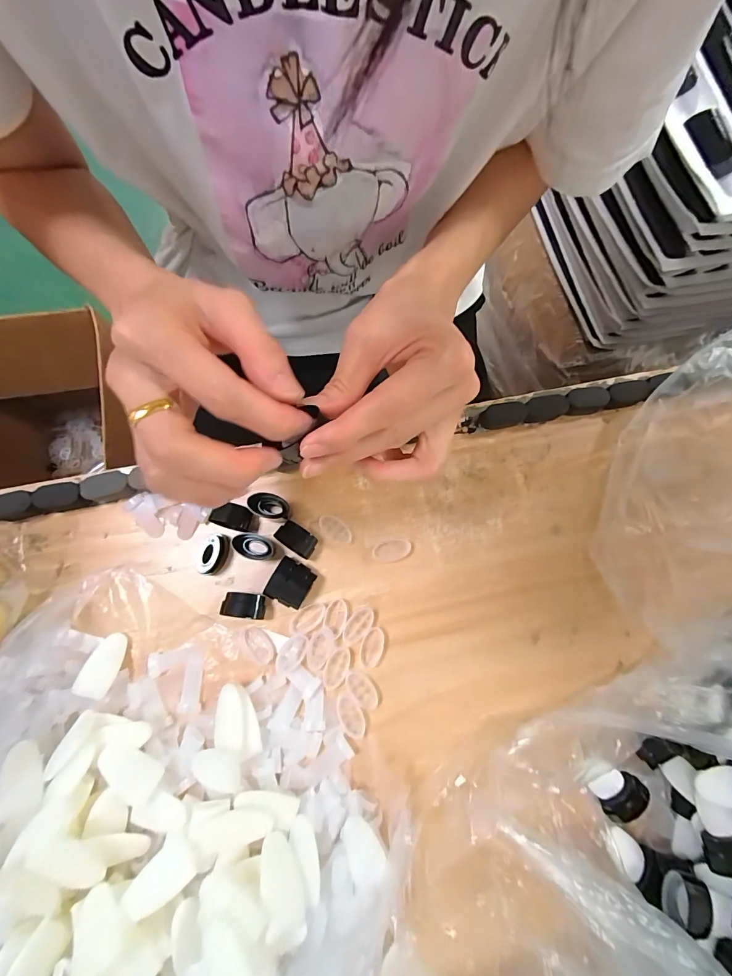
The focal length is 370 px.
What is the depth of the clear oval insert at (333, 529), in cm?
31.9
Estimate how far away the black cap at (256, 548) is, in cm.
31.1
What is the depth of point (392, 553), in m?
0.315
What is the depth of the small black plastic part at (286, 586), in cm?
30.5
